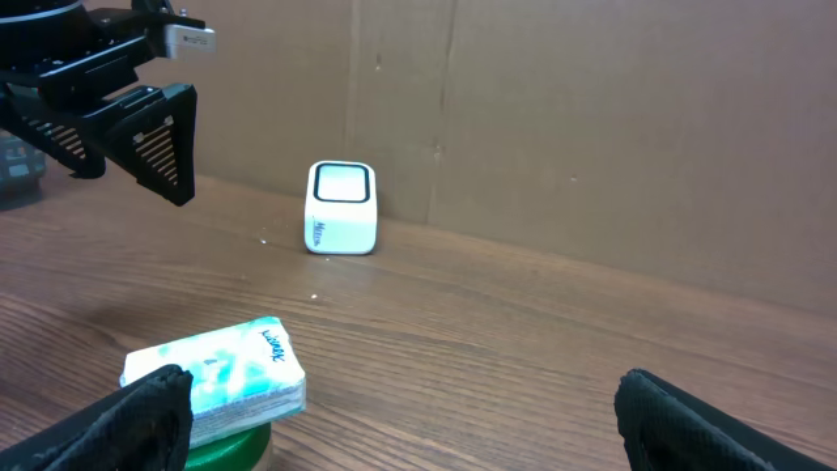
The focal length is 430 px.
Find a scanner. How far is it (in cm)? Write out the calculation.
Pixel: (341, 207)
Edges: (305, 208), (377, 208)
Apparent size = 377 - 305 = 72 px
True size ~ 8.8 cm
Distance from the camera = focal length * true size / apparent size = 430 * 8.8 / 72 = 52.6 cm
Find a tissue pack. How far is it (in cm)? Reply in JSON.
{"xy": [216, 373], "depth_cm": 19.6}
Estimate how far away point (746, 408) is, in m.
0.367
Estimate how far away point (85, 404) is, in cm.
30.1
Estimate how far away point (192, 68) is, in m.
0.702
